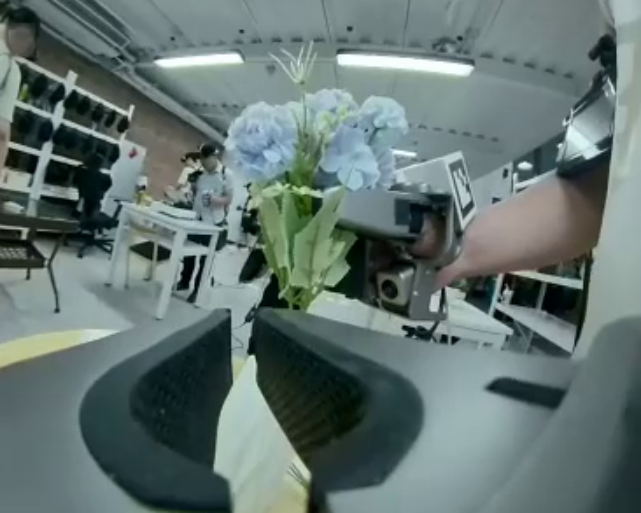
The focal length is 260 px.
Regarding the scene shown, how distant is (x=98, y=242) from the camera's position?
250.8cm

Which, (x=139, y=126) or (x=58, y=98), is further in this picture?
(x=139, y=126)

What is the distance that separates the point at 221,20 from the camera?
184.3 centimetres

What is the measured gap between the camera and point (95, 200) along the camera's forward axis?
2.097 meters

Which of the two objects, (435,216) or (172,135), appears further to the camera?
(172,135)

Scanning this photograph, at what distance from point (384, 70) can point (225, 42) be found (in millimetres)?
1897

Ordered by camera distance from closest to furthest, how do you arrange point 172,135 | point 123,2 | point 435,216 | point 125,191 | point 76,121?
point 435,216
point 123,2
point 76,121
point 125,191
point 172,135

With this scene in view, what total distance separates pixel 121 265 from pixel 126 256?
14.3 centimetres

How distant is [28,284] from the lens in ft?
4.109

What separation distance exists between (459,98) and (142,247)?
152.30 inches

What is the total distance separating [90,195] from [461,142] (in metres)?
5.411

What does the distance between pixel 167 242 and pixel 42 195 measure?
1.811 m

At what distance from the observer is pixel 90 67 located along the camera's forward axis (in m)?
1.981

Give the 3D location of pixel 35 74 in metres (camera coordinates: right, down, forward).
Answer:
(-2.627, -1.592, 1.142)

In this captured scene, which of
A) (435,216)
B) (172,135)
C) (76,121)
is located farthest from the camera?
(172,135)

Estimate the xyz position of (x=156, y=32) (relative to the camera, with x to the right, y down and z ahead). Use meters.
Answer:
(-1.812, -2.612, 1.966)

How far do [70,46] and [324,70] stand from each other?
10.909ft

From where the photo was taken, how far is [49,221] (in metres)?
0.983

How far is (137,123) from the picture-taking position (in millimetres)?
3096

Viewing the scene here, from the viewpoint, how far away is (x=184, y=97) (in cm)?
364.2

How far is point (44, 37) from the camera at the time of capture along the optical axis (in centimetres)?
122.1

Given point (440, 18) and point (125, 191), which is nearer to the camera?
point (440, 18)

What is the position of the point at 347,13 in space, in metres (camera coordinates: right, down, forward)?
(0.388, -2.021, 1.733)
